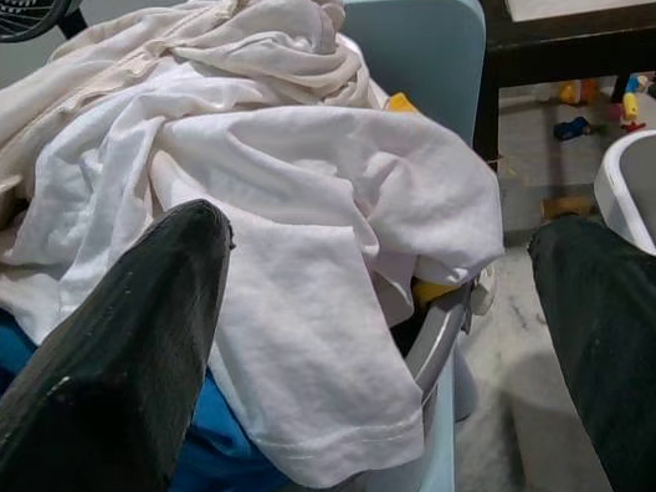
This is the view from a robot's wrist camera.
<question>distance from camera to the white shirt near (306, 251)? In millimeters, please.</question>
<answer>Around 184 millimeters.</answer>
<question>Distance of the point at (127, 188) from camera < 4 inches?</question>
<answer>No.</answer>
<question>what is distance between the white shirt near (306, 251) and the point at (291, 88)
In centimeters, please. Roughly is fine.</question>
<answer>Around 8 centimeters.</answer>
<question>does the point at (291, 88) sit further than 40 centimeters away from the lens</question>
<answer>No.</answer>
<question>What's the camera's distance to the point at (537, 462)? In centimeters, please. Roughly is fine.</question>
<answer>Around 77 centimeters.</answer>
